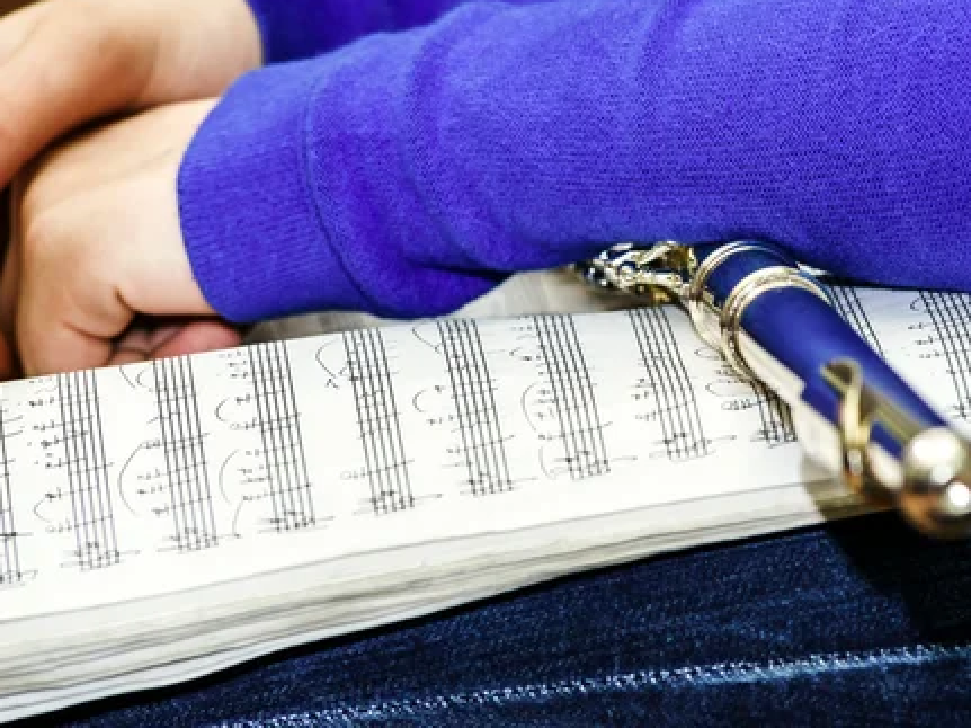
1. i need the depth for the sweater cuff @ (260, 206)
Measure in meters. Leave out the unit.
0.768
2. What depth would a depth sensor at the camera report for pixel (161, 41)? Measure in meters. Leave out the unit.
0.836
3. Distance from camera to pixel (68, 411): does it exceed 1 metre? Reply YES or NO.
NO.
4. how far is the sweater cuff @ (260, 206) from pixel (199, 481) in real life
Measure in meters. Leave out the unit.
0.108
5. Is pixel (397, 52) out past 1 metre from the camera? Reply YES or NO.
NO.
